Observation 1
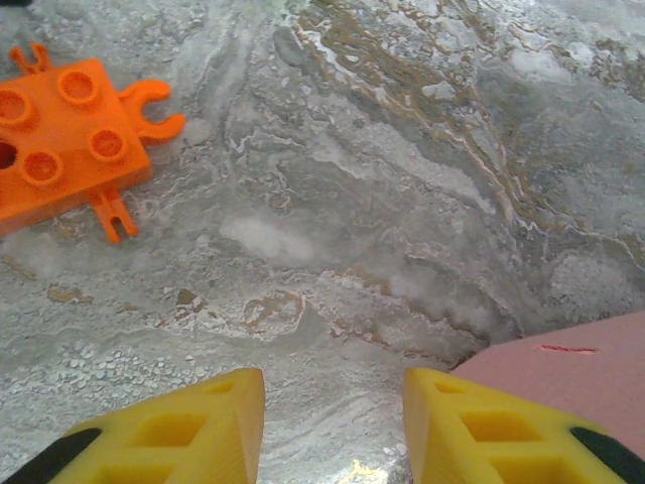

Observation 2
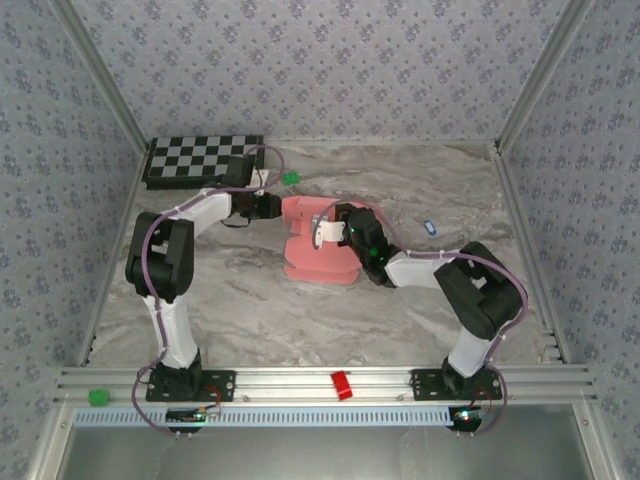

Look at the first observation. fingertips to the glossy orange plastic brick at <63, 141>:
9 cm
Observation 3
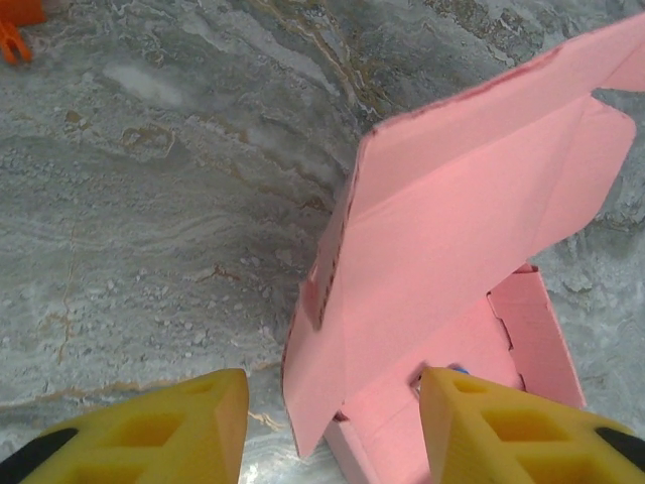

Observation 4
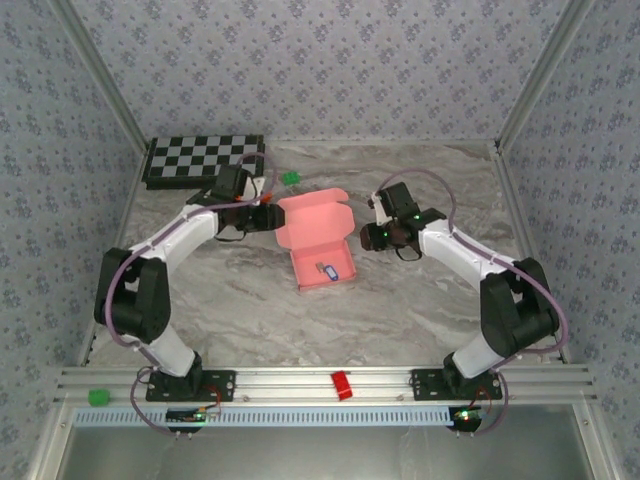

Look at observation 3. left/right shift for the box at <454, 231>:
5 cm right
